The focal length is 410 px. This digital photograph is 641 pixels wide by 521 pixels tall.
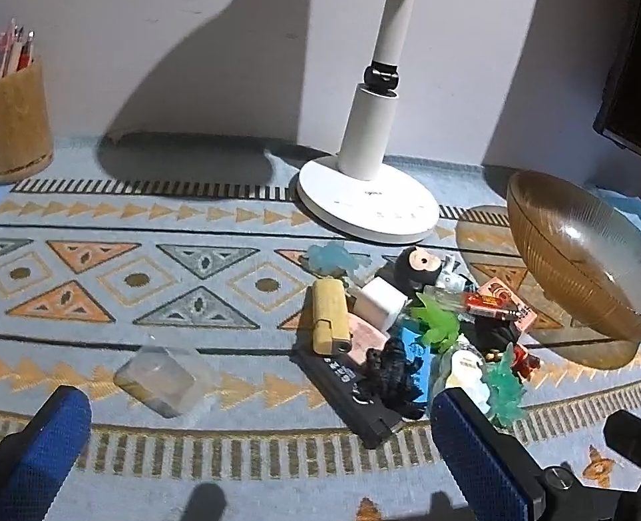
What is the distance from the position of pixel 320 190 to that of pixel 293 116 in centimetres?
12.3

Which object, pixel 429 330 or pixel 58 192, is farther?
pixel 58 192

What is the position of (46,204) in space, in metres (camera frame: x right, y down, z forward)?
(-0.262, -0.057, 0.328)

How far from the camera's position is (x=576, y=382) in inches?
11.83

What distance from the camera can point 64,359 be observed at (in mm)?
215

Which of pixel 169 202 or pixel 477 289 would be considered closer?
pixel 477 289

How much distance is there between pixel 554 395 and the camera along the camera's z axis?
284 mm

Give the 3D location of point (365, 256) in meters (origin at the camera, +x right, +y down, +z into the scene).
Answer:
(0.040, -0.003, 0.366)

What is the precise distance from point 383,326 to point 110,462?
0.20 meters

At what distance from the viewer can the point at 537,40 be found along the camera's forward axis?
43.9cm

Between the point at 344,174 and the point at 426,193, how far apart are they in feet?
0.32

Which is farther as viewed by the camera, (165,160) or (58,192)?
(165,160)

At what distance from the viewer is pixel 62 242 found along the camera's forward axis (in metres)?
0.30

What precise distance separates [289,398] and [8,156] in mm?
373

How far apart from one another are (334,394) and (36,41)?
0.48m

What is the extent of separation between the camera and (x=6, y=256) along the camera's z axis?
26.5 cm

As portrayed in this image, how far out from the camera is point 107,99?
408mm

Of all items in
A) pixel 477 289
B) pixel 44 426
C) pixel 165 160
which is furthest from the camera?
pixel 165 160

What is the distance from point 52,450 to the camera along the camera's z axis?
74 mm

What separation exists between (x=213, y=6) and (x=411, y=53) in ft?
0.76

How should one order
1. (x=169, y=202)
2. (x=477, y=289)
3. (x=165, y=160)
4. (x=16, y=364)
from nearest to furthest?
(x=16, y=364), (x=477, y=289), (x=169, y=202), (x=165, y=160)

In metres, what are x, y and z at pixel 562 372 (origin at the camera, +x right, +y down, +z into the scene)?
(0.217, 0.094, 0.306)

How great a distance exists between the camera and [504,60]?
45.5 centimetres
